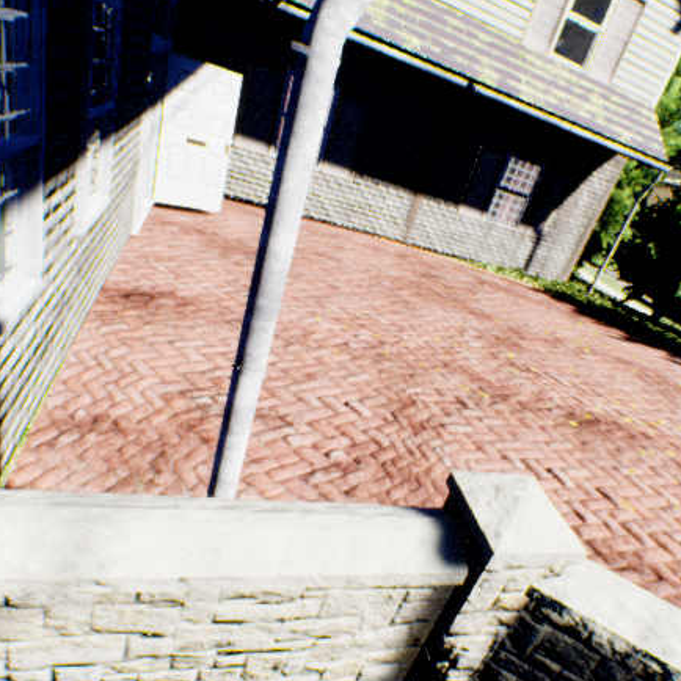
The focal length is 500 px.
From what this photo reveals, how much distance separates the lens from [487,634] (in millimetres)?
2057

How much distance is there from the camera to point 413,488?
12.3 feet

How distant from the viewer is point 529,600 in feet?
6.52

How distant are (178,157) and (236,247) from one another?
183cm

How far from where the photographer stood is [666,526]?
3.88 metres

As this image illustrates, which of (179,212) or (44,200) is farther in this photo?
(179,212)

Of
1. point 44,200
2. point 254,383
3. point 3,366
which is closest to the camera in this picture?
point 254,383

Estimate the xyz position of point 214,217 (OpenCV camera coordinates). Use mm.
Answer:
(-2190, -2157, 9420)

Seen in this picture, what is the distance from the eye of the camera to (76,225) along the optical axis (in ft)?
13.0

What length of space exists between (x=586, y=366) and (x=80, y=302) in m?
6.47

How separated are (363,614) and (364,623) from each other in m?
0.07

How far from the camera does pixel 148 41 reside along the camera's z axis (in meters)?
6.15

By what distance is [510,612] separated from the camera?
2.01 meters

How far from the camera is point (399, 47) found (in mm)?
8866

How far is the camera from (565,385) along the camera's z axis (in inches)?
247

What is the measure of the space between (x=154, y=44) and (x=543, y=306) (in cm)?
769

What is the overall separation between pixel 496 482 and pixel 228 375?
311 centimetres

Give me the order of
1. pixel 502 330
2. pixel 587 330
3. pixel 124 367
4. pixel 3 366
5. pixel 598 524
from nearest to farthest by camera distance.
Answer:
pixel 3 366, pixel 598 524, pixel 124 367, pixel 502 330, pixel 587 330

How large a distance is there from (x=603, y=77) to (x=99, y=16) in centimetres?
1056

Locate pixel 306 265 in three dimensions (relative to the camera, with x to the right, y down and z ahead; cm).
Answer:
(-50, -117, 829)

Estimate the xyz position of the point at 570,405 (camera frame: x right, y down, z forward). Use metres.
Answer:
(2.77, 0.79, 5.72)

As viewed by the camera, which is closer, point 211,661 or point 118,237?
point 211,661

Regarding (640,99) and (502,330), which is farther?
(640,99)
